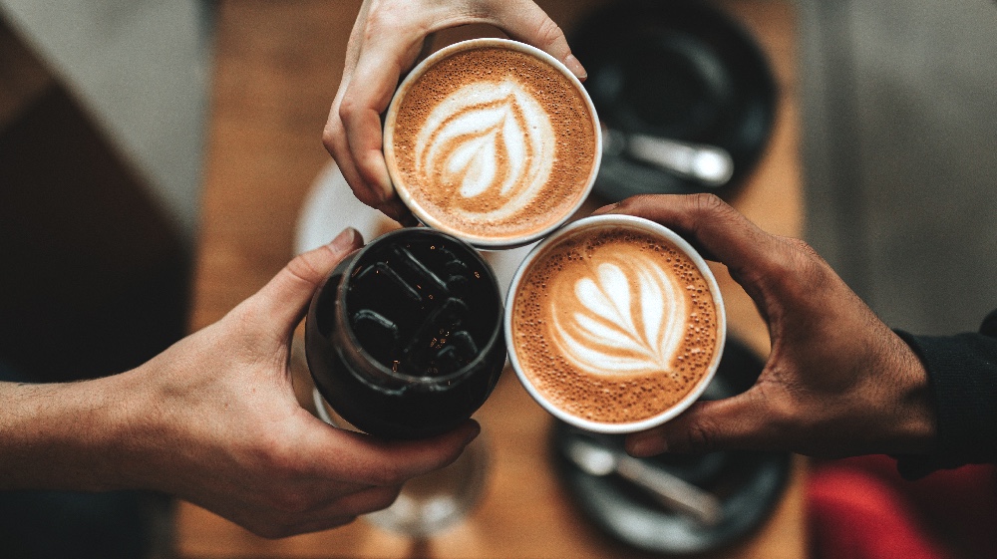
The width of the white coffee cup at (x=608, y=326) is 9.1cm.
From the lens, the metal spoon at (x=647, y=479) is about 50.4cm away.
The distance separating the metal spoon at (x=647, y=479) and the white coffee cup at (x=608, y=326) is roughly 14.3cm.
